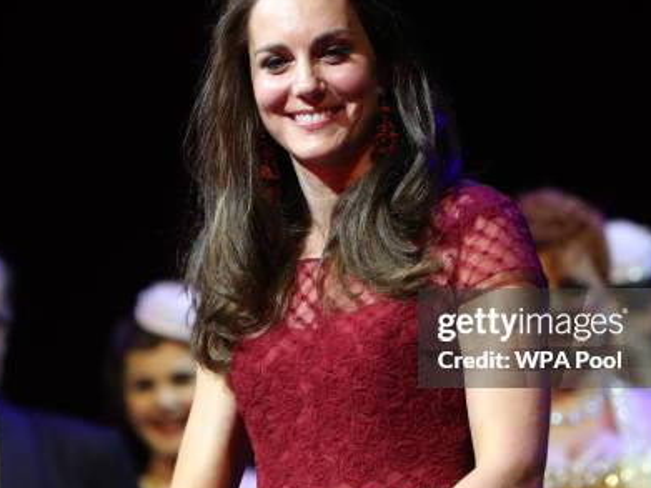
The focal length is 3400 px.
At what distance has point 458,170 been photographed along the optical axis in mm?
5304

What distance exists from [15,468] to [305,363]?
14.6 feet

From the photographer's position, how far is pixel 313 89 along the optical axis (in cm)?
511

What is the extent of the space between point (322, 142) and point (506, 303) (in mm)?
472

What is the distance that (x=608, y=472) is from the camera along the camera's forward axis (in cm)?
919

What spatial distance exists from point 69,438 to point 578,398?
1.40 meters

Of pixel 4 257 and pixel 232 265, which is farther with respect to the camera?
pixel 4 257

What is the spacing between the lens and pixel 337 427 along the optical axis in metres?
4.97

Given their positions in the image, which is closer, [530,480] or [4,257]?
[530,480]

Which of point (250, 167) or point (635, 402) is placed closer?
point (250, 167)

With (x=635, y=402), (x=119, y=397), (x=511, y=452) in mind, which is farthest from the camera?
(x=119, y=397)

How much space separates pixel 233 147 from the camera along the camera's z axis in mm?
5519

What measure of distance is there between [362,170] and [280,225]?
198 mm

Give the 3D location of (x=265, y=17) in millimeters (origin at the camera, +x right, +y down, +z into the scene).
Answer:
(-93, -353, 5299)

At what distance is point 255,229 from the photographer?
211 inches

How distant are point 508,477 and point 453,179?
73cm

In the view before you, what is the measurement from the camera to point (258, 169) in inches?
217

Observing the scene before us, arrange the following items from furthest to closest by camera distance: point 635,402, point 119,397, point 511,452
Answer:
point 119,397 → point 635,402 → point 511,452

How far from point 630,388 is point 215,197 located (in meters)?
4.03

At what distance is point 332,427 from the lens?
4974 mm

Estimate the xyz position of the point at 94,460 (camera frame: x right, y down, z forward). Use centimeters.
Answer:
(-63, 59, 925)

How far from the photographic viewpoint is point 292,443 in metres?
5.05

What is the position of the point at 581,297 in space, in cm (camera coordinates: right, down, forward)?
(63, 13, 839)
